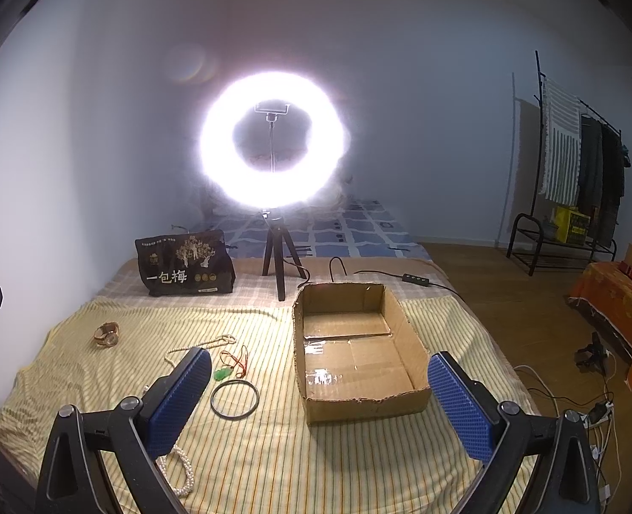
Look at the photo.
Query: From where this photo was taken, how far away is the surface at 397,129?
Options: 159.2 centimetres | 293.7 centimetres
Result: 159.2 centimetres
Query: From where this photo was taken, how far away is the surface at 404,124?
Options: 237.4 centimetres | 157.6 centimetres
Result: 157.6 centimetres
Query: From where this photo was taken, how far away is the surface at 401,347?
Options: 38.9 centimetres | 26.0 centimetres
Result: 38.9 centimetres
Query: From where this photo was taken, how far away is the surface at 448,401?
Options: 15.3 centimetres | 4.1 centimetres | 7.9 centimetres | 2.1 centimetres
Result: 7.9 centimetres
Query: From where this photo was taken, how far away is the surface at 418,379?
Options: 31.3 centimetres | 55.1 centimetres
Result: 31.3 centimetres
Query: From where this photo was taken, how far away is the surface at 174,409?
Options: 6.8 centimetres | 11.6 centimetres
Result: 6.8 centimetres
